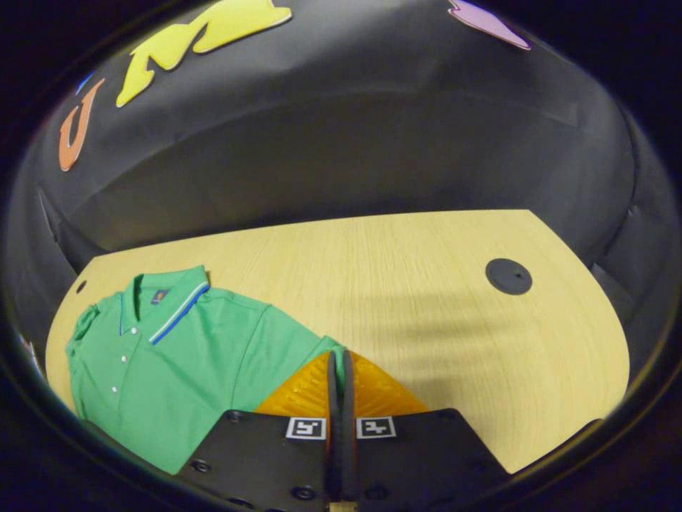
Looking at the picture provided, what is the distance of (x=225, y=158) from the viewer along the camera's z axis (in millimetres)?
257

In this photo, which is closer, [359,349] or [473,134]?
[359,349]

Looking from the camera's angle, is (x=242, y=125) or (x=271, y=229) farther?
(x=271, y=229)

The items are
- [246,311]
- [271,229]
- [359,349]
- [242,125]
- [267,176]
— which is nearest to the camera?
[359,349]

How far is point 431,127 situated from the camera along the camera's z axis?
9.08 inches

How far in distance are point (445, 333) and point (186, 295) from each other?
26.8 cm

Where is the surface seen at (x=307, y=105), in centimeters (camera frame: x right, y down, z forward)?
(-3.8, -20.2, 21.3)

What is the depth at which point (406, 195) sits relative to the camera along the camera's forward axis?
31.4 centimetres

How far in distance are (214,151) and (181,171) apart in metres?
0.07

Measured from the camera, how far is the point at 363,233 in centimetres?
28.5

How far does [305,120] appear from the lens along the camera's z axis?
0.23 metres

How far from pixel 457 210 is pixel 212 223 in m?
0.41

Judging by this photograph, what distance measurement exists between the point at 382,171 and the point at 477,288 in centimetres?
20.4

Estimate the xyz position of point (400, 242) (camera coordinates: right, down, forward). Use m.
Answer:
(0.069, -0.017, 0.259)

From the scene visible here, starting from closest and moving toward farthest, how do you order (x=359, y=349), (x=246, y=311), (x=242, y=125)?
1. (x=359, y=349)
2. (x=246, y=311)
3. (x=242, y=125)

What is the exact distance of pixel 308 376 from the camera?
0.10 m

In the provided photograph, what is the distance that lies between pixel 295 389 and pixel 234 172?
30.4cm

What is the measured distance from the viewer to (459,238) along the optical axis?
0.819 feet

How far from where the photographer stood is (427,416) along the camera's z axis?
0.06m

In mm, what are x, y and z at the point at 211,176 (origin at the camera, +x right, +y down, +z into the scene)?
(-188, -134, 275)

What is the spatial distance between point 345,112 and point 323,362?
11.16 inches

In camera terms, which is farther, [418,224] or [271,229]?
[271,229]

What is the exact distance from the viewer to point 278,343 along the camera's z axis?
17.2cm
